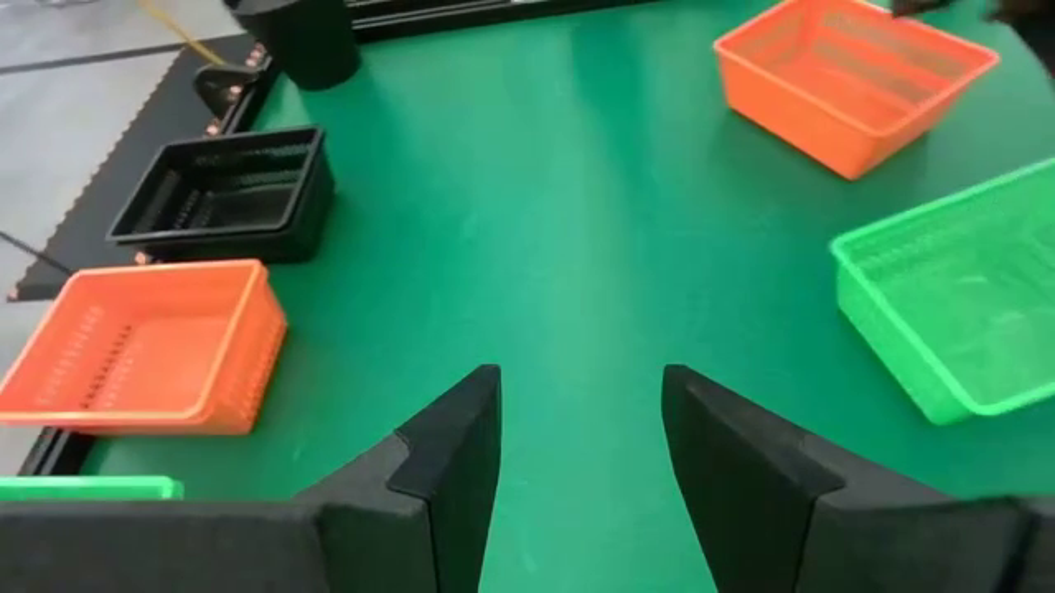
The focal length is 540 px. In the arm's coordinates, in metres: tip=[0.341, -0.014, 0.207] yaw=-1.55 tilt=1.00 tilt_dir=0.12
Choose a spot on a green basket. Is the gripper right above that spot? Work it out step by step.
Green basket: pixel (947, 269)
Spot straight below the gripper: (612, 579)
Offset right in the image ≈ 0.229 m
Offset up in the image ≈ 0.170 m
Image right, in the arm's axes = (cos(yaw), sin(yaw)) = (cos(-1.55), sin(-1.55)) = (0.021, -1.000)
Image up, in the arm's axes = (-sin(yaw), cos(yaw)) = (1.000, 0.021)
Move = offset right × image right + offset up × image up = 0.229 × (0.021, -1.000) + 0.170 × (1.000, 0.021) = (0.175, -0.225) m
Goal = tip + move = (0.341, -0.014) + (0.175, -0.225) = (0.516, -0.239) m
Length of the move = √(0.175² + (-0.225)²) = 0.285 m
Lined up (within 0.02 m)? 0.285 ≥ 0.02, so no
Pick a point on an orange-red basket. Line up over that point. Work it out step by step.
Orange-red basket: pixel (144, 361)
Spot straight below the gripper: (612, 579)
Offset right in the image ≈ -0.342 m
Offset up in the image ≈ 0.154 m
Image right, in the arm's axes = (cos(yaw), sin(yaw)) = (cos(-1.55), sin(-1.55)) = (0.021, -1.000)
Image up, in the arm's axes = (-sin(yaw), cos(yaw)) = (1.000, 0.021)
Move = offset right × image right + offset up × image up = -0.342 × (0.021, -1.000) + 0.154 × (1.000, 0.021) = (0.147, 0.345) m
Goal = tip + move = (0.341, -0.014) + (0.147, 0.345) = (0.488, 0.331) m
Length of the move = √(0.147² + 0.345²) = 0.375 m
Lined up to begin with (within 0.02 m)? 0.375 ≥ 0.02, so no
